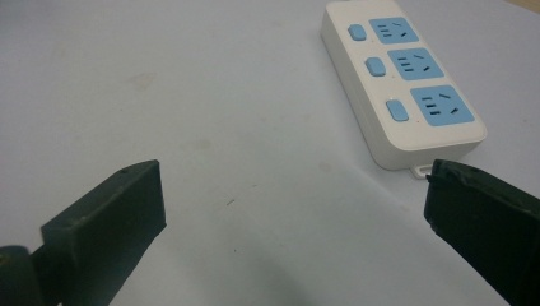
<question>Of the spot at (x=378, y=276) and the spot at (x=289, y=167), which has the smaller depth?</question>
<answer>The spot at (x=378, y=276).</answer>
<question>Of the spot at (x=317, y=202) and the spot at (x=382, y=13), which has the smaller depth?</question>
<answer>The spot at (x=317, y=202).</answer>
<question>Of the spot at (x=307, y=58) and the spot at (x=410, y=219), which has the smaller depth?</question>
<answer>The spot at (x=410, y=219).</answer>
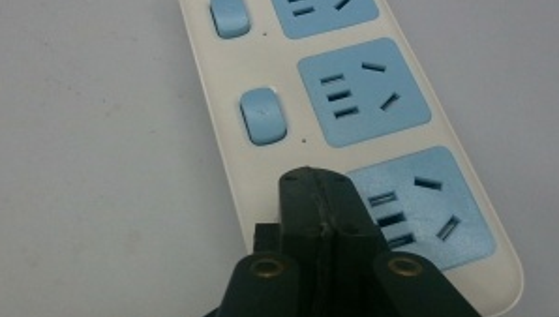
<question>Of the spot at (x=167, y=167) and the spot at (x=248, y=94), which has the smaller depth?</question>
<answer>The spot at (x=248, y=94).</answer>
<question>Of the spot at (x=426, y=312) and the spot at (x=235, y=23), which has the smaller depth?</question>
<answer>The spot at (x=426, y=312).</answer>
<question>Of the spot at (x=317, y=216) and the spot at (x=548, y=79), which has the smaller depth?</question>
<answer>The spot at (x=317, y=216).</answer>
